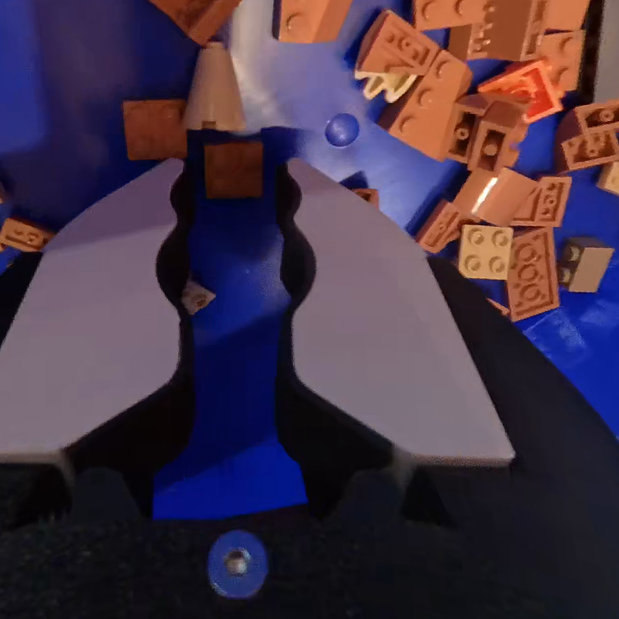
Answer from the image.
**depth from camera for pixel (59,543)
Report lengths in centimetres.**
Roughly 5.3 centimetres from the viewpoint.

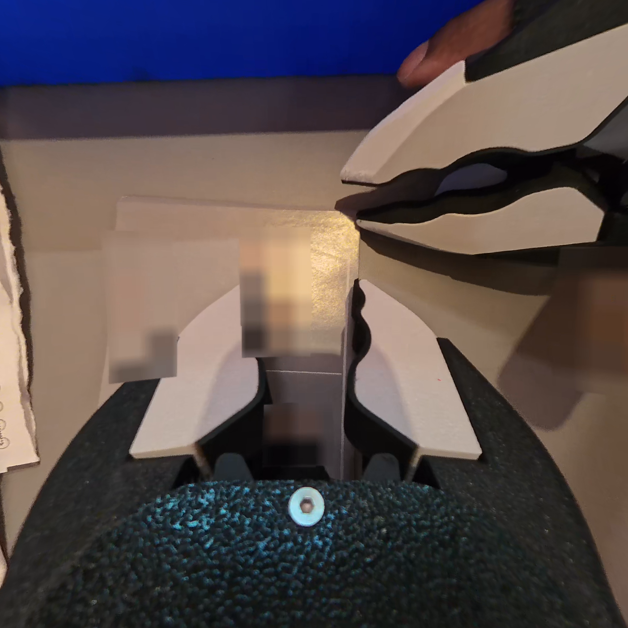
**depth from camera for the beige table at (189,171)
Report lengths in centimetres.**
Roughly 15.3 centimetres from the viewpoint.

